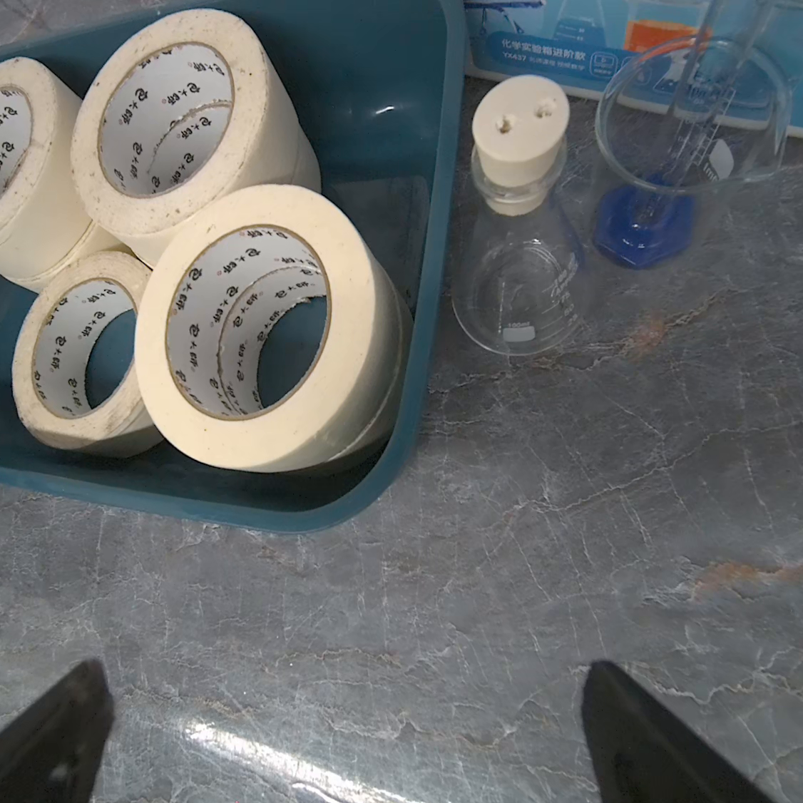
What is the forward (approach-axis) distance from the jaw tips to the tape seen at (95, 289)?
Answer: 24.3 centimeters
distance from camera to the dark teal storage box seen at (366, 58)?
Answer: 26.2 centimeters
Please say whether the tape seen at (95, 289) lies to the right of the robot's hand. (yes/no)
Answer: no
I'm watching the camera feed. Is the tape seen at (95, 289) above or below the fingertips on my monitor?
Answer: above
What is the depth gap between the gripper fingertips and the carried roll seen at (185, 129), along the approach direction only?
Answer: 27.0 centimeters
